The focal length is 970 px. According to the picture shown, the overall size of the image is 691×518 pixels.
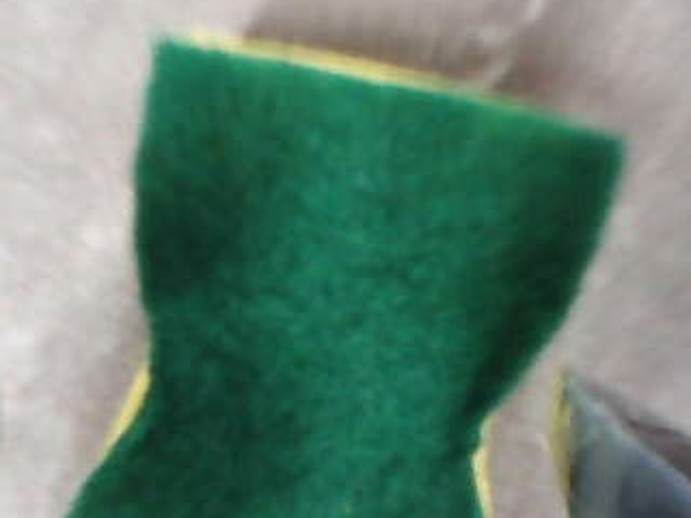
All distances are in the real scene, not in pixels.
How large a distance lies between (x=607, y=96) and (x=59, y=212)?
0.310 feet

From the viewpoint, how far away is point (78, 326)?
0.542ft

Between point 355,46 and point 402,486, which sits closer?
point 402,486

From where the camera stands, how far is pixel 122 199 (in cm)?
16.4

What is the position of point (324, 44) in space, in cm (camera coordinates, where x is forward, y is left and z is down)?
(16.3, 0.3, -3.6)

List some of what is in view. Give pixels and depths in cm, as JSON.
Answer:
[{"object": "sponge", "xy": [333, 424], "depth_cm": 13.0}]

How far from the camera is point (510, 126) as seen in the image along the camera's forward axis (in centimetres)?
13.2

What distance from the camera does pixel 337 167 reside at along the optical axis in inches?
4.98

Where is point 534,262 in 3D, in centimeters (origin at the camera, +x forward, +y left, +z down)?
(13.4, -2.5, 0.0)

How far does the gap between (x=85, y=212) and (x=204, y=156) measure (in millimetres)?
44

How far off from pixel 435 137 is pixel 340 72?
0.02 meters

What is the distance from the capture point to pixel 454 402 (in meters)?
0.14

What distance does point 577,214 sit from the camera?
0.440 ft

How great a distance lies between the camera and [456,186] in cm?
12.9

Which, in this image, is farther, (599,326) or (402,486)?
(599,326)

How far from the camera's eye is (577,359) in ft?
0.54
